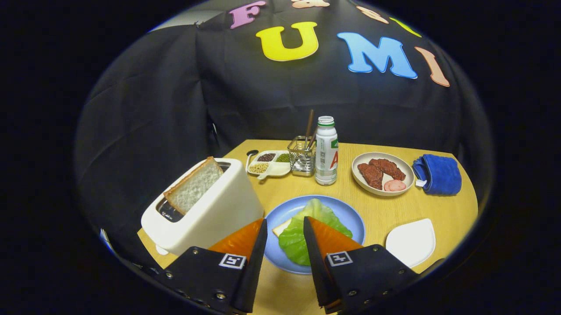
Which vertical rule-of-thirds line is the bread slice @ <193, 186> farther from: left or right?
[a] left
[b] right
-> b
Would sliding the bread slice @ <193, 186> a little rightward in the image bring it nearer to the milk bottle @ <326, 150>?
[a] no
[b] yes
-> b
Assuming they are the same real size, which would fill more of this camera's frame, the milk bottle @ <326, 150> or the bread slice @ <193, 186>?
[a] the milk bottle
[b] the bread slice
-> b
